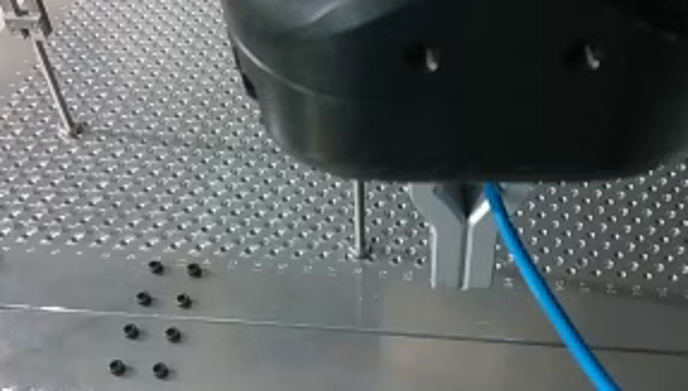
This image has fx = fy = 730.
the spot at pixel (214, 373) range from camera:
0.52 metres.
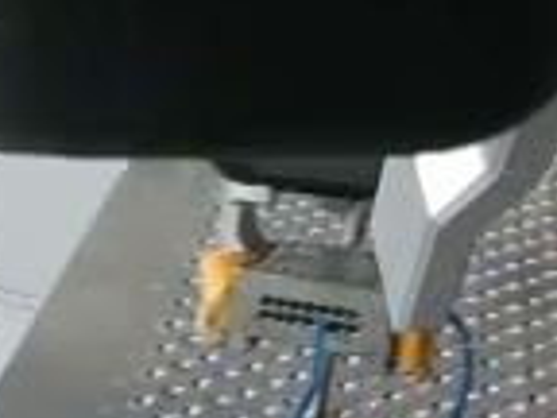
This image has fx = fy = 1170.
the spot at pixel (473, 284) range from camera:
0.61 metres.
